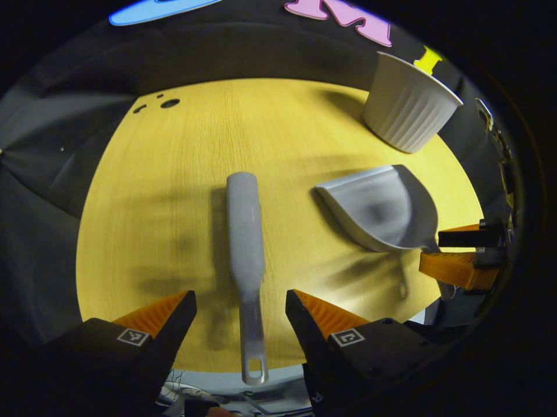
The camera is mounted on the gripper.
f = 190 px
1. From the viewpoint of this shot, is the table at pixel (x=172, y=202) under 0.2 meters away?
Nope
2. From the viewpoint of this shot, is the spot at (x=217, y=306) under 0.1 meters away?
Nope
3. From the viewpoint of this shot, is the spot at (x=203, y=135) under 0.2 meters away?
Nope
4. From the viewpoint of this shot, is the spot at (x=98, y=179) under 0.46 meters away?
Yep
5. From the viewpoint of this shot, is the spot at (x=165, y=164) under 0.14 meters away?
Nope
6. From the viewpoint of this shot, is the spot at (x=274, y=243) under 0.6 meters away?
Yep
